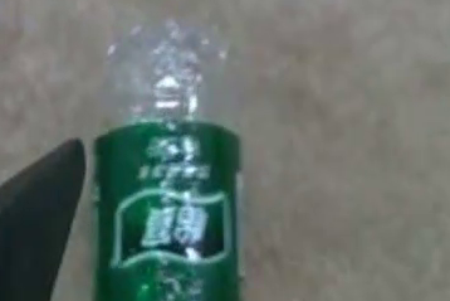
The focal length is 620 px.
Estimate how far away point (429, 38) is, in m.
0.34
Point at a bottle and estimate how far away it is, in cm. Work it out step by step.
Pixel: (169, 156)
Edge pixels: (95, 274), (241, 277)
Span in the image = √((241 - 95)² + (277 - 274)²) = 146 px
Actual span ≈ 5.3 cm
Distance = focal length × actual span / span in the image = 620 × 5.3 / 146 = 22.5 cm
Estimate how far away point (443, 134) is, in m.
0.32
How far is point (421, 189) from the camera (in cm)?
30.6
